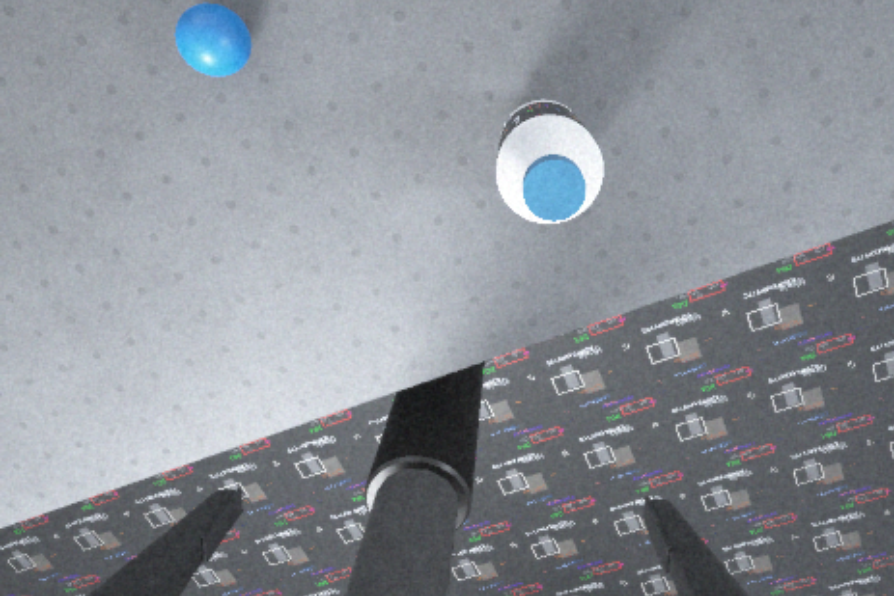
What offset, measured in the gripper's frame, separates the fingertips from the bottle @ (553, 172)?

Right: 3.9 cm, up: 6.9 cm, forward: 15.5 cm

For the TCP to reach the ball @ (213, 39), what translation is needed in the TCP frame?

Left: 15.4 cm, up: 14.4 cm, forward: 24.1 cm

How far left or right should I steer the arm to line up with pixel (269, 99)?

Left: 14.1 cm

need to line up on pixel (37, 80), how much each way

Left: 29.8 cm, up: 12.7 cm

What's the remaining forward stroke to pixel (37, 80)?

29.0 cm

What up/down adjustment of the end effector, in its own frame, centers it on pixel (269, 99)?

Up: 11.4 cm

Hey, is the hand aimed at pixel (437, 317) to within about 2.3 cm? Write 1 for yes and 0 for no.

0

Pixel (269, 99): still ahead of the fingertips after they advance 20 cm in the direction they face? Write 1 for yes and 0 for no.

1

